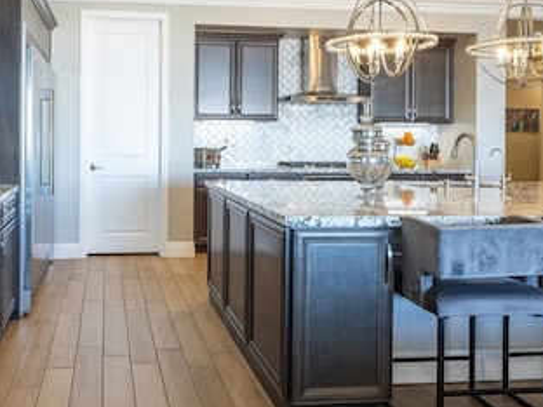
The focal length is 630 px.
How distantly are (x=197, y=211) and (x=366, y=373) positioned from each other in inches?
154

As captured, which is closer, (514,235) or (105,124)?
(514,235)

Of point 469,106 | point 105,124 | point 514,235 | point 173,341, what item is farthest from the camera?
point 469,106

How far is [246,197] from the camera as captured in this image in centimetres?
332

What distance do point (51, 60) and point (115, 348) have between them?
11.2 feet

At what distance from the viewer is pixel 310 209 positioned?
2.75 metres

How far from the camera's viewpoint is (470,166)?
289 inches

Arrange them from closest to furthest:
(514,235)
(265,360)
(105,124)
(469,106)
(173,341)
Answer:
(514,235)
(265,360)
(173,341)
(105,124)
(469,106)

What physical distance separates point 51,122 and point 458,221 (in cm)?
353

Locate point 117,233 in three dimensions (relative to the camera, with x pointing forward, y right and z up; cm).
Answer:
(620, -157, -31)

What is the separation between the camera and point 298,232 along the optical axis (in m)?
2.58

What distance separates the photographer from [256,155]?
281 inches

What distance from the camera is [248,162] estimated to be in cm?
710

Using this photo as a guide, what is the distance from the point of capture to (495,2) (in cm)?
697

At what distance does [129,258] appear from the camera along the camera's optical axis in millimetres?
6077

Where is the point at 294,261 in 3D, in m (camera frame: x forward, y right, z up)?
(2.57, 0.09, -0.23)

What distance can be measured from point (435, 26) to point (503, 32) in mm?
2956

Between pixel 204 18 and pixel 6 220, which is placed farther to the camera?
pixel 204 18

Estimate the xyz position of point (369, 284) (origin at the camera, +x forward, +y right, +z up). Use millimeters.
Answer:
(2651, 386, -328)

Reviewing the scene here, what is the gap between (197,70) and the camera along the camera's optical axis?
6.56 meters

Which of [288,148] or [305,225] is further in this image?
[288,148]

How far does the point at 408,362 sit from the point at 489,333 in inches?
16.9

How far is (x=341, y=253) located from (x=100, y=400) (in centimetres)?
124
